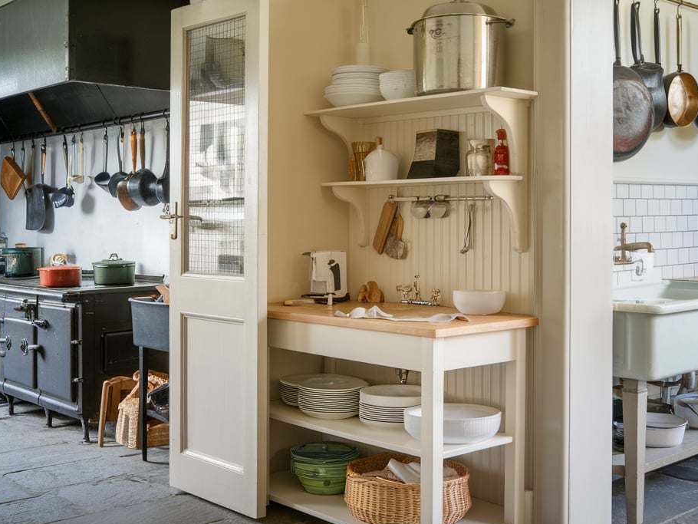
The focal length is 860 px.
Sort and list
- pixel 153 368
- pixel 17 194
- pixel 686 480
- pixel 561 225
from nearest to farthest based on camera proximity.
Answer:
pixel 561 225 → pixel 686 480 → pixel 153 368 → pixel 17 194

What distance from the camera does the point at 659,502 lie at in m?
3.93

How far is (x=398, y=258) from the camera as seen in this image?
403 cm

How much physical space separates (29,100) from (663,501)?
5.30 meters

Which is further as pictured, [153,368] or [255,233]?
[153,368]

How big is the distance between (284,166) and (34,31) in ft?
7.20

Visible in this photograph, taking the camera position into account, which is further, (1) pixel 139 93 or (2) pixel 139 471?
(1) pixel 139 93

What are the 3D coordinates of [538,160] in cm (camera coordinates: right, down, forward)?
(74, -40, 339)

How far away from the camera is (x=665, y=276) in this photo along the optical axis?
15.7 ft

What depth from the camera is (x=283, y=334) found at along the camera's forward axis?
3.71m

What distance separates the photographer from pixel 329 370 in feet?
13.8

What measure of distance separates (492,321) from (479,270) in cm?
47

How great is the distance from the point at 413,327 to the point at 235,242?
3.37 ft

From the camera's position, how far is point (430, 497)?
308cm

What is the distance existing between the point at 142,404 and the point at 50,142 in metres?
3.37

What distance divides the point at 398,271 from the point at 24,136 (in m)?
4.65

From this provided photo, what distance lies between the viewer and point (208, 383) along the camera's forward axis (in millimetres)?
3895

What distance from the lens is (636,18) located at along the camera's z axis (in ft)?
14.7

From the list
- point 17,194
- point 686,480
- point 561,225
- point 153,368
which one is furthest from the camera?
point 17,194

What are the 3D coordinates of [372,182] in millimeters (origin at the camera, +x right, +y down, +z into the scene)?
(103, -353, 3829)

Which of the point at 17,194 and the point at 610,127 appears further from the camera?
the point at 17,194

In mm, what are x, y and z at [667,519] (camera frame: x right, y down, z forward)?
(1369, 1104, 3718)

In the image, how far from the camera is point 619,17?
4495 mm
